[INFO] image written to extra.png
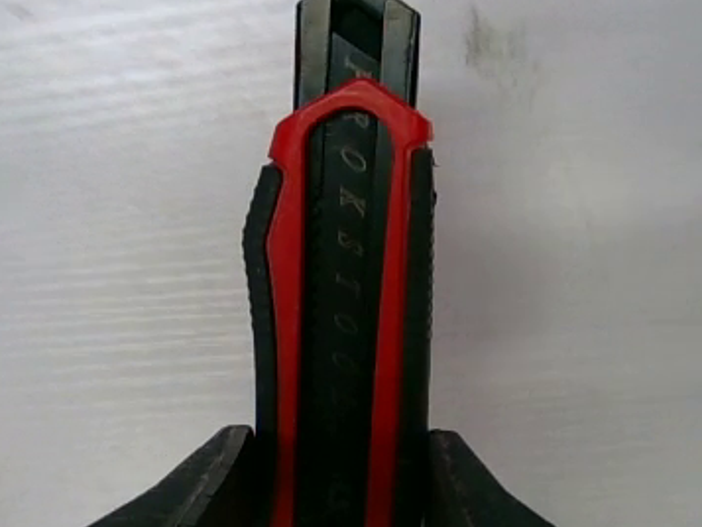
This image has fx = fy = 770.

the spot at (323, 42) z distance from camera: 13 cm
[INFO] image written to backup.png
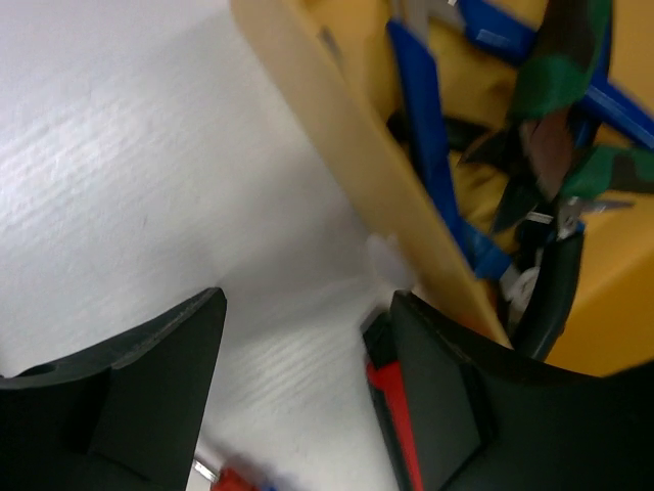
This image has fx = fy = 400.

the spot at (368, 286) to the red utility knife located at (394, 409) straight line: 5 cm
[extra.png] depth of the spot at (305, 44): 13 cm
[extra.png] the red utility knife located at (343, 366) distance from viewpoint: 13 cm
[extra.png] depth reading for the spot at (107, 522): 9 cm
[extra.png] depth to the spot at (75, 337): 20 cm
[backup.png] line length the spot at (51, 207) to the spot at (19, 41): 5 cm
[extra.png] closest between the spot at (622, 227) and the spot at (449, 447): the spot at (449, 447)
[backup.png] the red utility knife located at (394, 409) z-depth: 16 cm
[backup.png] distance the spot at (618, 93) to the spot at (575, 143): 2 cm
